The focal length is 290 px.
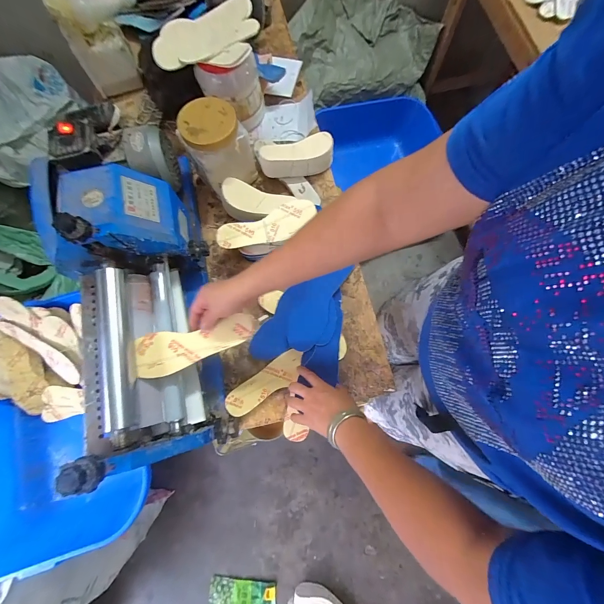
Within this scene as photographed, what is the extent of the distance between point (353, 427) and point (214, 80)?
2.549 feet

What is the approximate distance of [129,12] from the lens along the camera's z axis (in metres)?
0.80

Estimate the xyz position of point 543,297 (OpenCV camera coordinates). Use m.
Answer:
(0.152, -0.003, 0.184)

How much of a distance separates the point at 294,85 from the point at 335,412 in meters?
0.85

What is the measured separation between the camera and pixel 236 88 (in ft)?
2.26

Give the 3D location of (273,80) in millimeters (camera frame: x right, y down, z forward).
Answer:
(-75, -572, 759)

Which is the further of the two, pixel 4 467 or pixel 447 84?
pixel 447 84

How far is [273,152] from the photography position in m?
0.68

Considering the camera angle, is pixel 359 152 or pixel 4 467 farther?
pixel 359 152

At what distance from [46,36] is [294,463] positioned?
201.3cm

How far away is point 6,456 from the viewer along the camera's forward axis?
31.89 inches

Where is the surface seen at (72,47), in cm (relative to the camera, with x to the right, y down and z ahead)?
(-56.1, -62.3, 71.9)

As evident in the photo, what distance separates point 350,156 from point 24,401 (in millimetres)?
1571

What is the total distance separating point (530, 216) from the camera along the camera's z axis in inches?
7.65

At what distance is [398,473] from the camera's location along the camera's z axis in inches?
13.29

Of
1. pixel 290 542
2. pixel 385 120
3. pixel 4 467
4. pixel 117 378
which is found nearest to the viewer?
pixel 117 378

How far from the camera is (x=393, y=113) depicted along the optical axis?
135.8cm

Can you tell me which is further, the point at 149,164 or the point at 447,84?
the point at 447,84

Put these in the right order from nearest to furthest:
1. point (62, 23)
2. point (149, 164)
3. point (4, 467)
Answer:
point (149, 164) < point (62, 23) < point (4, 467)

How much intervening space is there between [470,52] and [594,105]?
1.58m

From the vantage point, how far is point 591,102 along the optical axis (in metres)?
0.16

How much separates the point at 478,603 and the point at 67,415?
1045mm

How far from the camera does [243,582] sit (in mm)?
1150
